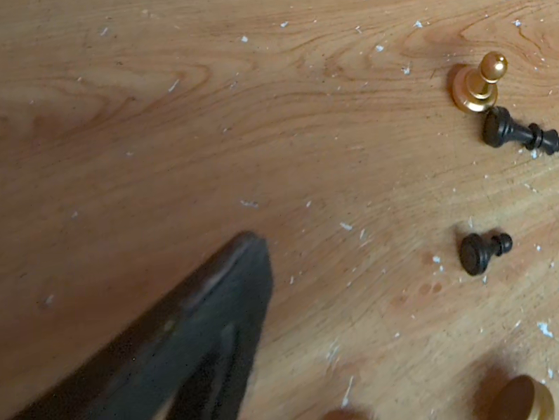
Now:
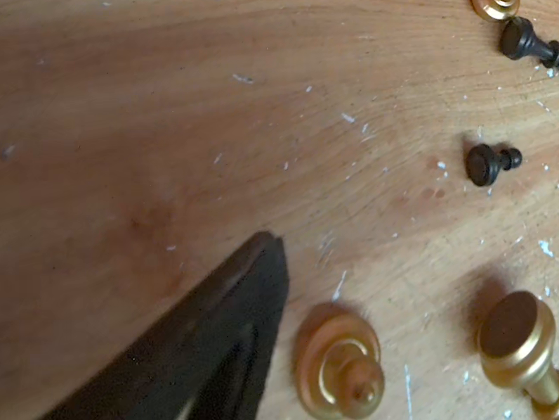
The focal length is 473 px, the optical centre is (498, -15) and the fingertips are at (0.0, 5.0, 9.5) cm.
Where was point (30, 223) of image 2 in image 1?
[68, 364]
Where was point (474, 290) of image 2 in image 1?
[477, 381]
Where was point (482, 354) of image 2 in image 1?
out of view
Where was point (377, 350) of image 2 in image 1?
out of view
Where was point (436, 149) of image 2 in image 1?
[430, 244]
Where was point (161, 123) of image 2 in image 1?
[179, 255]
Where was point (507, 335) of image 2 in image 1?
[509, 419]
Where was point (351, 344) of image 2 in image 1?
out of view
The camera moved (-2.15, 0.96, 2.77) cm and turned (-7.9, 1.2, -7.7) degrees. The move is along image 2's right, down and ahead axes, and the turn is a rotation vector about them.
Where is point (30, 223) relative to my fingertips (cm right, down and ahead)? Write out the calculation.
In image 1: (68, 364)
Lens distortion: small
Without the rotation = (68, 364) rotated by (7.9, -1.2, 7.7) degrees = (48, 218)
Parallax in x = 48 - 30 = 18 px
Pixels from centre = 48 - 498 = -450 px
Depth = (focal length × move right - pixels from centre × move ahead) / parallax = (473 × (-2.15) - (-450) × 2.77) / 18 = (-1016.95 - (-1246.5)) / 18 = 229.55 / 18 = 12.8 cm
Right of the camera ≈ -12.7 cm
Down from the camera ≈ 6.0 cm
From the fingertips = (right, down, depth) - fingertips = (-12.7, 6.0, 12.8) - (0.0, 5.0, 9.5) = (-12.7, 1.0, 3.3) cm
Between the fingers? no
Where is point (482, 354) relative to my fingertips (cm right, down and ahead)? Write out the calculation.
In image 1: out of view, so can't triangulate
Estimated depth ≈ 16.5 cm
Right of the camera ≈ -0.6 cm
Down from the camera ≈ 12.1 cm
From the fingertips = (right, down, depth) - fingertips = (-0.6, 12.1, 16.5) - (0.0, 5.0, 9.5) = (-0.6, 7.1, 7.0) cm
Between the fingers? no
